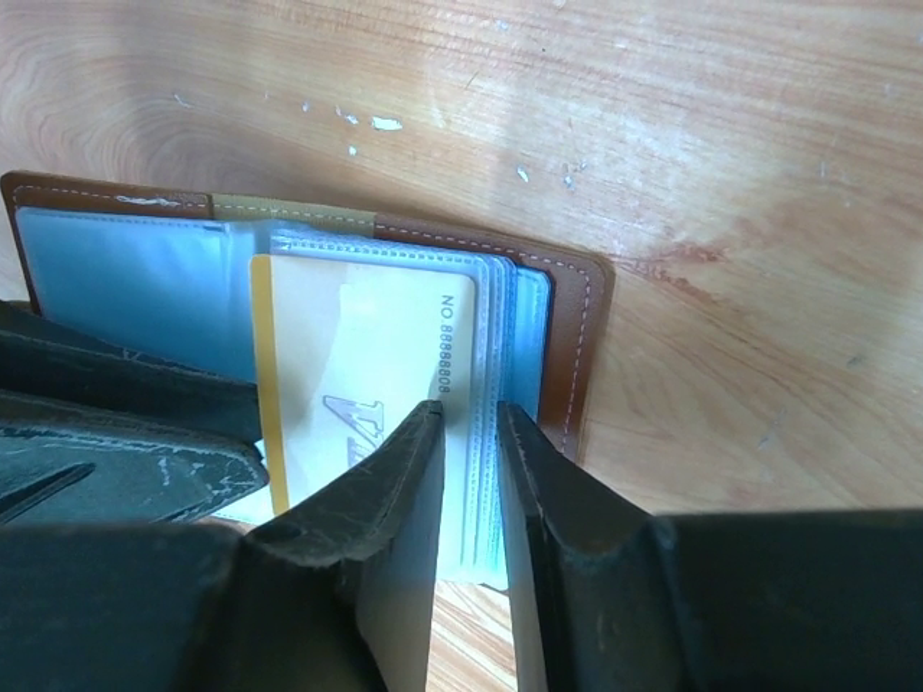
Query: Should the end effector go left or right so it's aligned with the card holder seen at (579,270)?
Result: right
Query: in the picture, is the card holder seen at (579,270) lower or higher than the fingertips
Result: In the picture, the card holder seen at (579,270) appears higher than the fingertips.
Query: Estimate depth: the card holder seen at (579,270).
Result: Its depth is about 132mm.
